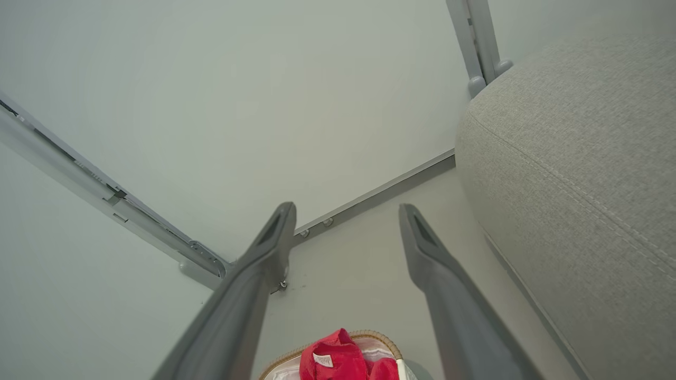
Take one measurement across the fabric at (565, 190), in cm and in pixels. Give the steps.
Physical size ~ 36.7 cm
Endpoints: (565, 41), (565, 343)
Size in pixels = 343 - 41 = 302 px
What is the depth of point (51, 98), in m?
0.565
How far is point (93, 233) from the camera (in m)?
0.579
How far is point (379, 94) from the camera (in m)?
0.619
